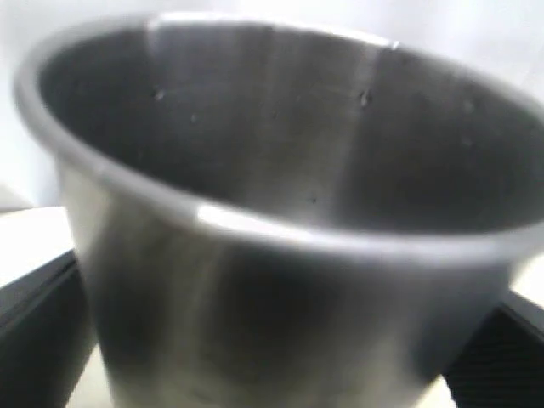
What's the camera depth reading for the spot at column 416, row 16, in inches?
11.7 inches
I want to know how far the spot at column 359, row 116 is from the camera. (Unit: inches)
4.6 inches
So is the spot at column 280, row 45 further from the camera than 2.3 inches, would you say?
yes
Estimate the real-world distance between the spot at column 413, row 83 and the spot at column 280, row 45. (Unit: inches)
1.4 inches
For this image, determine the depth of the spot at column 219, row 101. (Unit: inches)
4.6 inches
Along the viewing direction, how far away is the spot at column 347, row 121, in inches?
4.7 inches
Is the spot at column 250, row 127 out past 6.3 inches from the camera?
no
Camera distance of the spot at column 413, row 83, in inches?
4.2 inches
